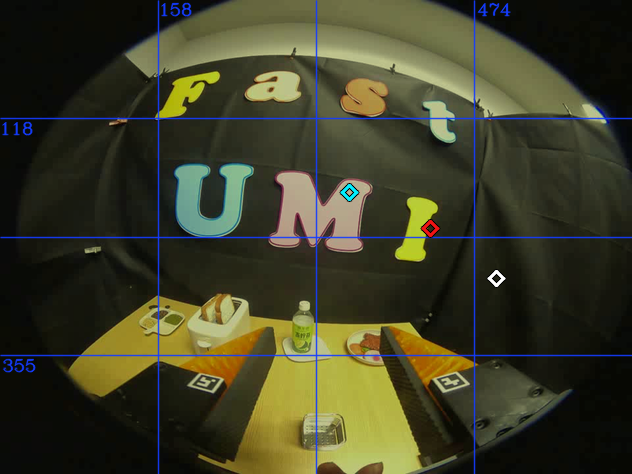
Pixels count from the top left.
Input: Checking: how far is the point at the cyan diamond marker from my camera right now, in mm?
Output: 720 mm
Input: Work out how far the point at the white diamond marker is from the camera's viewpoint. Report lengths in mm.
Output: 705 mm
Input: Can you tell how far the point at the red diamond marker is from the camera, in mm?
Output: 786 mm
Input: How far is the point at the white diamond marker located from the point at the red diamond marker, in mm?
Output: 436 mm
